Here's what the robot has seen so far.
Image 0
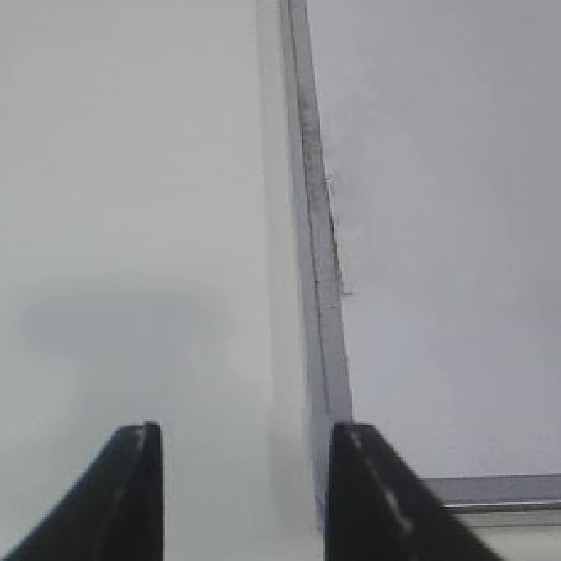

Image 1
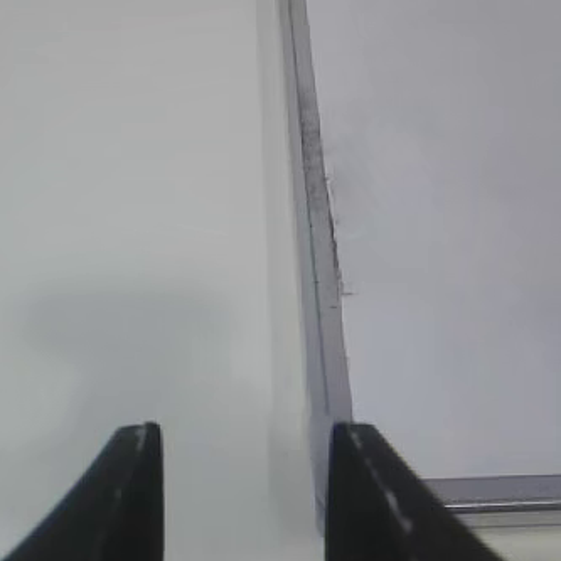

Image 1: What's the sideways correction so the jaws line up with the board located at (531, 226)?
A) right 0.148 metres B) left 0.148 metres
A
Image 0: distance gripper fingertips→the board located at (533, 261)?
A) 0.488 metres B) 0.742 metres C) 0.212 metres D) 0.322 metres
D
